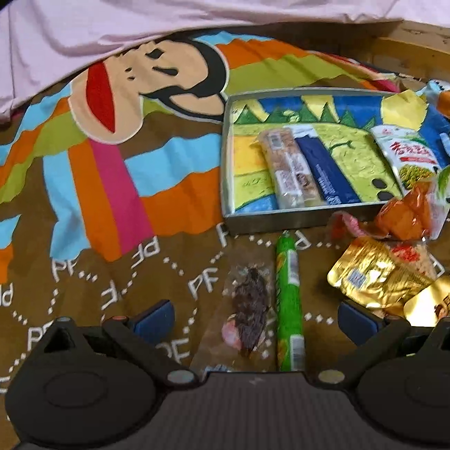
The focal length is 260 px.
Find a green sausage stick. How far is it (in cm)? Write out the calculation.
Pixel: (289, 301)
Endpoints: (276, 302), (301, 301)
Span in the image = sqrt((301 - 276)^2 + (302 - 301)^2) = 25 px
Physical span ≈ 1.8 cm
Distance = focal length * physical span / span in the image = 260 * 1.8 / 25 = 18.7 cm
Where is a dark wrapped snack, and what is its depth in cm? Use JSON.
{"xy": [251, 312], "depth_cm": 18.5}
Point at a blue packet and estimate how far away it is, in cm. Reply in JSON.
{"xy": [327, 170], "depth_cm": 28.8}
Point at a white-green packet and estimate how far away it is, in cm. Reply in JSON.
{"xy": [410, 156], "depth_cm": 27.7}
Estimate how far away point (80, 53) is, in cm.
33.5
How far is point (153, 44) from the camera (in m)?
0.367
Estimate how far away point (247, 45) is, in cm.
39.7
